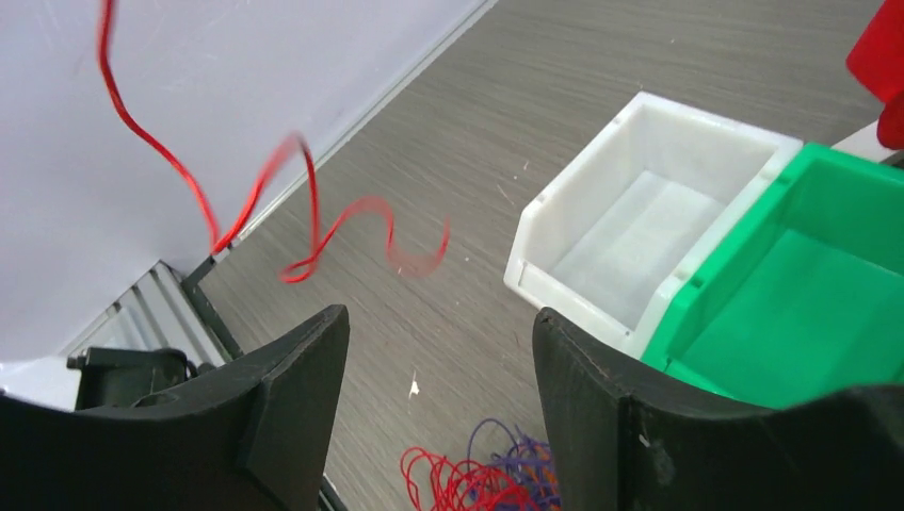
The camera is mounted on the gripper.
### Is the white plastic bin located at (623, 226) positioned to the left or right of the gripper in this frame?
Right.

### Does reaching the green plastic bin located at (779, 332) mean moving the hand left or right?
Right.

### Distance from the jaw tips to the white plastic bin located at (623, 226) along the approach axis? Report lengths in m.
0.191 m.

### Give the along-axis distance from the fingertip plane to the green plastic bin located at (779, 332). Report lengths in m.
0.077 m.

